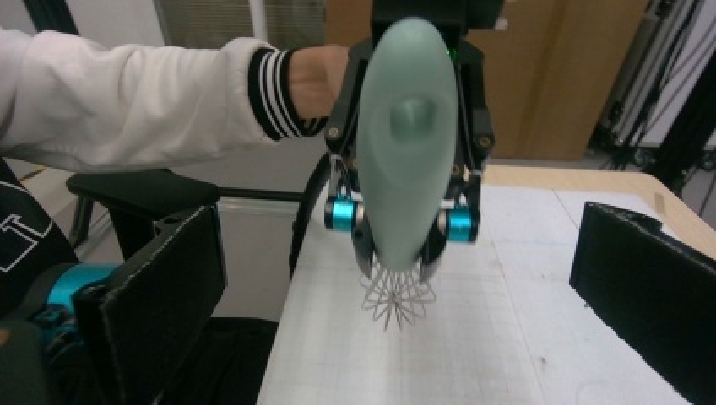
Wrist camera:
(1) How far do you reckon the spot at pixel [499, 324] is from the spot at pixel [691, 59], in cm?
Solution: 164.9
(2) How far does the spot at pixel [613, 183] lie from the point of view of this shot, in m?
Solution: 0.633
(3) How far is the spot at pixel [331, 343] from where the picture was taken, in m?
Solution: 0.357
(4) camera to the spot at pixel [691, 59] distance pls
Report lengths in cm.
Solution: 138.7
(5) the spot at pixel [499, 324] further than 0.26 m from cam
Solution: yes
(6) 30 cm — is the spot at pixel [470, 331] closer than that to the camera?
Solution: no
